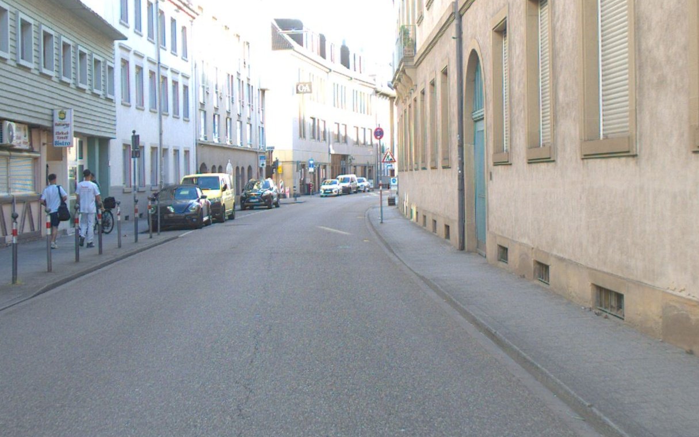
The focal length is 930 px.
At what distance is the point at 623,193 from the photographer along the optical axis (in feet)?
31.1

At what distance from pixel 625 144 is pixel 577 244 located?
79.9 inches

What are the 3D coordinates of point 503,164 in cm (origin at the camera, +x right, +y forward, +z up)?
(258, 1565, 86)

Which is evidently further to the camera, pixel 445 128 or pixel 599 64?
pixel 445 128

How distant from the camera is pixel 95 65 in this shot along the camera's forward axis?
30.2 meters

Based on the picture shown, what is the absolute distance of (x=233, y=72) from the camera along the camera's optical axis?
5840 centimetres

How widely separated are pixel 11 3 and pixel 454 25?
33.9 ft

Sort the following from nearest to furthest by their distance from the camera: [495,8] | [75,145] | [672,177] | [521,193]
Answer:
[672,177]
[521,193]
[495,8]
[75,145]

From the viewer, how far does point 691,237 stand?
26.0ft

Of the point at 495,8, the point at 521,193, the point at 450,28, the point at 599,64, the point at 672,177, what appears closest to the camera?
the point at 672,177

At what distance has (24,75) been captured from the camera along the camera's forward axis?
22366mm

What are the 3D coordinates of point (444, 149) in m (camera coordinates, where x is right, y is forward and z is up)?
(2.32, 22.81, 1.60)

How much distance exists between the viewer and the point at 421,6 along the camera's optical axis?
28.2 meters

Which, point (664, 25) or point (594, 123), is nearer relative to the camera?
point (664, 25)

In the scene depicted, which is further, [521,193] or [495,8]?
[495,8]

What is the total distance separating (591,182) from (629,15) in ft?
5.94

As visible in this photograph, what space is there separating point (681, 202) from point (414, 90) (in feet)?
76.6

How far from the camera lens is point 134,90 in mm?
36523

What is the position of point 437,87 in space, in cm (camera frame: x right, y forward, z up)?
(226, 2391, 321)

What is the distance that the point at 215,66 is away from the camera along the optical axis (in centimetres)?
5331

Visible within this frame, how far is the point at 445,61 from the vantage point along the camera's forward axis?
22118mm

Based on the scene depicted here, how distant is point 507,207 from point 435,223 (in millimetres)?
10211

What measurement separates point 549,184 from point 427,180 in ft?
48.6
